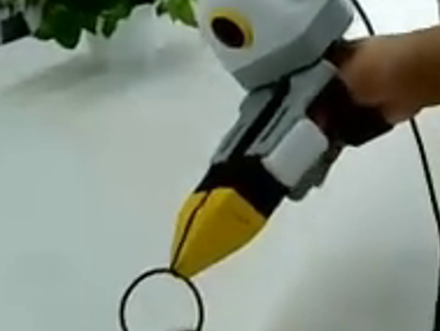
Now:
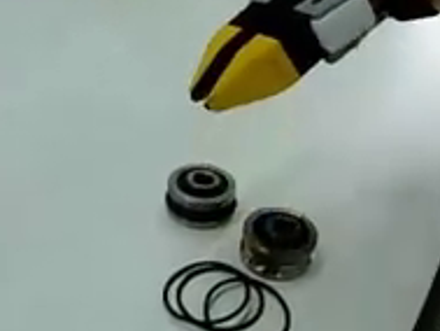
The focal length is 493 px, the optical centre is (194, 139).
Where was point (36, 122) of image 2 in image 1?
[10, 298]
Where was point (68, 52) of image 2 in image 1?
[23, 203]
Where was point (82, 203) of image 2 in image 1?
out of view
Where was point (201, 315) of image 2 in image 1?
out of view
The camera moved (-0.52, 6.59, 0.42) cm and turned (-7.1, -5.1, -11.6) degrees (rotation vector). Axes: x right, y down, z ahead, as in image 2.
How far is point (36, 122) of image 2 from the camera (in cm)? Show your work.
Same point in image 1: (10, 298)
Lens distortion: too large to triangulate
Depth by eye ≈ 38.3 cm
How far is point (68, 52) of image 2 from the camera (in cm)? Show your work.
Same point in image 1: (23, 203)
Lens distortion: too large to triangulate
Depth by eye ≈ 51.7 cm
